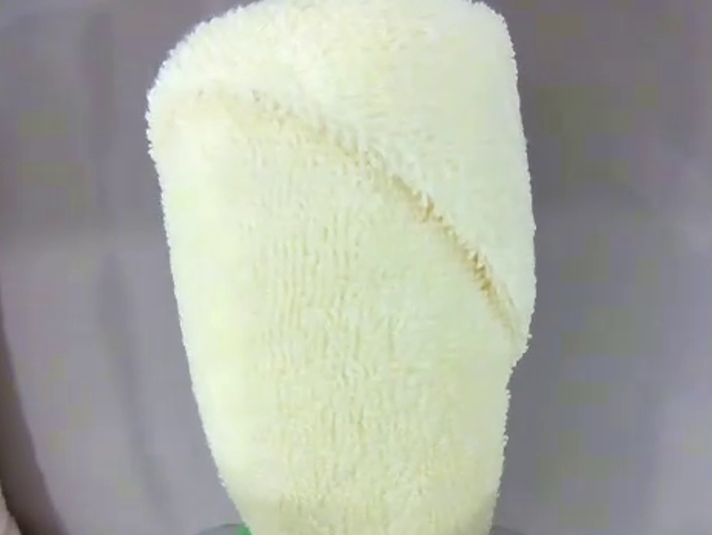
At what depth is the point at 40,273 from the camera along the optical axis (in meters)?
0.150

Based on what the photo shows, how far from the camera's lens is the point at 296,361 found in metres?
0.084

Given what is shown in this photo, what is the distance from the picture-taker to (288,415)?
0.283ft

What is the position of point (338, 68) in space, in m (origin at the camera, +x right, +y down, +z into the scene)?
(-0.003, -0.028, 0.075)

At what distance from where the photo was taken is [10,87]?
0.136 m

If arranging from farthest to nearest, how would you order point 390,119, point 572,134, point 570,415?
1. point 570,415
2. point 572,134
3. point 390,119

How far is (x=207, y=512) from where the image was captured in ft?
0.555

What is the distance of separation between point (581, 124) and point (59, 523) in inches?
8.81

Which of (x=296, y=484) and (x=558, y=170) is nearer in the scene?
(x=296, y=484)

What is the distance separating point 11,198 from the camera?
14.4 centimetres

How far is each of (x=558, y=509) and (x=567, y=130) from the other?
124 millimetres

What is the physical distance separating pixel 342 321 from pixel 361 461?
2.4cm

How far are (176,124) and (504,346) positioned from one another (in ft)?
0.212

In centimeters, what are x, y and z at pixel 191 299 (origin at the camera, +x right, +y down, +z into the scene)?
(-2.8, 0.5, 9.1)

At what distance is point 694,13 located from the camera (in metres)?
0.124

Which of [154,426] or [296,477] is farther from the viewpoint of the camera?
[154,426]

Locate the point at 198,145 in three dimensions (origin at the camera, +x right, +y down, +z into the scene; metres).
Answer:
(-0.024, -0.019, 0.082)

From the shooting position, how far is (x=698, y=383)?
15.2 cm

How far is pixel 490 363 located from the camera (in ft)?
0.289

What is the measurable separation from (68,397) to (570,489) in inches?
6.69

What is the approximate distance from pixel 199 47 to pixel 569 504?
17.3 cm

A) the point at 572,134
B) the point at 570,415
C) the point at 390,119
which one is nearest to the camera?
the point at 390,119
